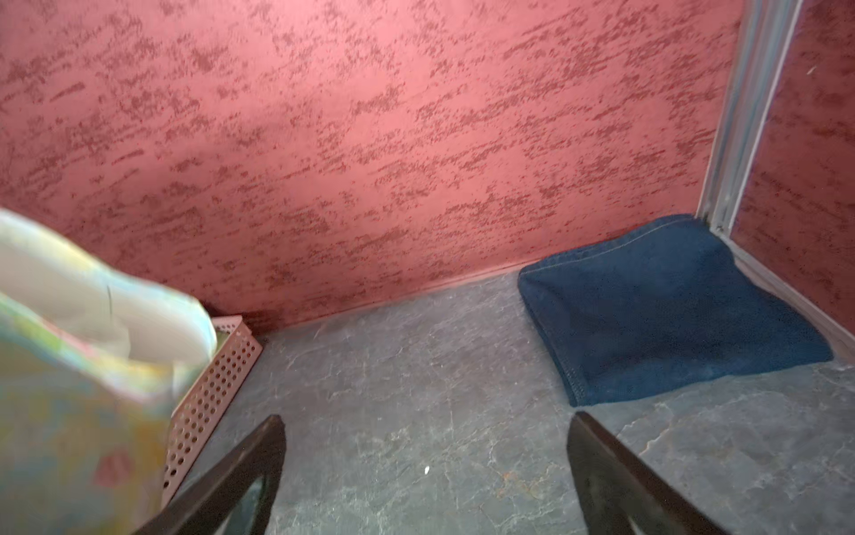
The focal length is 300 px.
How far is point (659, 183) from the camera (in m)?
0.477
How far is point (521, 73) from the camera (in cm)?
38.5
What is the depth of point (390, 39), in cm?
36.2
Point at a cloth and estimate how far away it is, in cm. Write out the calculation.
Location: (651, 318)
Endpoints: (655, 220), (688, 383)
Size in the image = sqrt((688 - 655)**2 + (383 - 220)**2) = 166 px
Actual size ~ 20.3 cm
Distance from the camera = focal length * actual size / size in the image = 300 * 20.3 / 166 = 36.7 cm
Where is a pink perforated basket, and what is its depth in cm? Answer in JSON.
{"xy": [197, 415], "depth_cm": 49.8}
